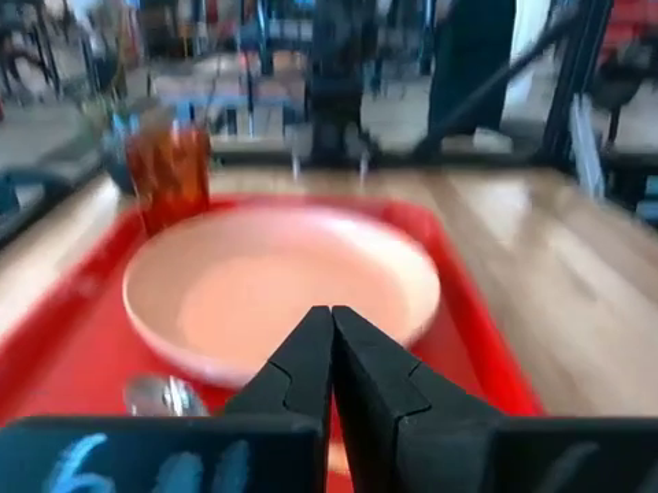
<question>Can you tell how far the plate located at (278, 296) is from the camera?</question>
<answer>The depth is 38.4 cm.</answer>
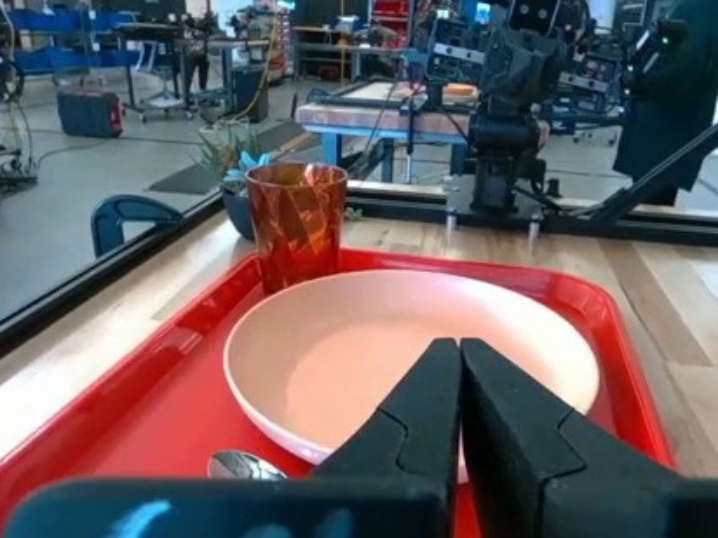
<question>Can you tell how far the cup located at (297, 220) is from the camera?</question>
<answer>The depth is 49.9 cm.</answer>
